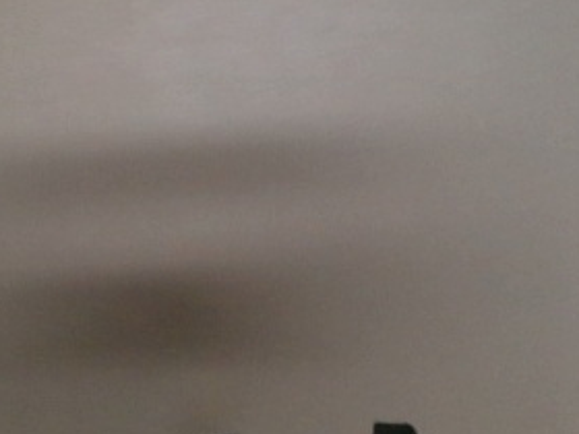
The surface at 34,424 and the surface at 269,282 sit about 15cm from each other.
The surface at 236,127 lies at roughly 40cm from the camera.
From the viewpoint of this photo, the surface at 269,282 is 42cm away.
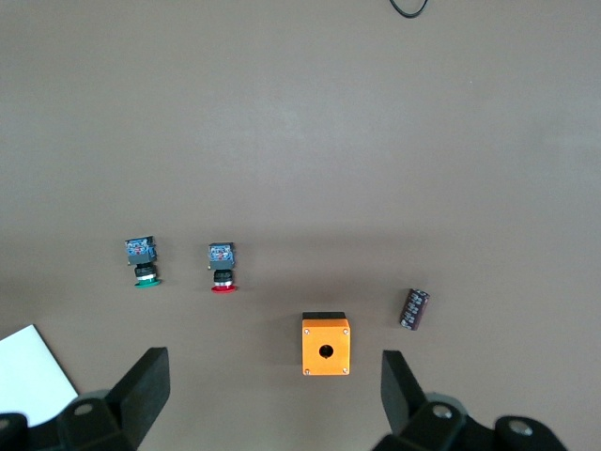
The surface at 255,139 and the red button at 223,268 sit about 21cm from each other.
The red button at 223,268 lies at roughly 57cm from the camera.
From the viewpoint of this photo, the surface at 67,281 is 60cm away.
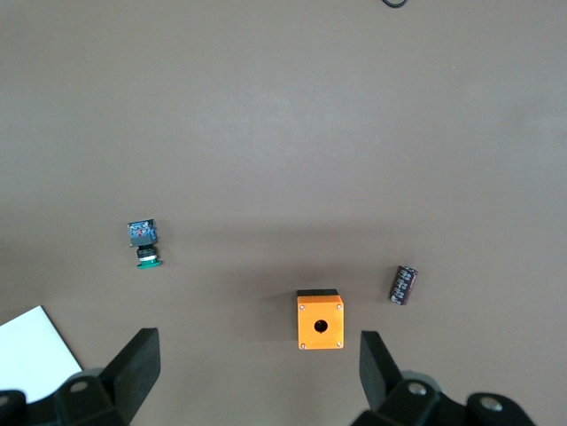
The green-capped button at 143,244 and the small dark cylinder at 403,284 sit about 44cm from each other.
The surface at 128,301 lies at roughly 60cm from the camera.
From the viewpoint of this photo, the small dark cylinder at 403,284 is 58cm away.
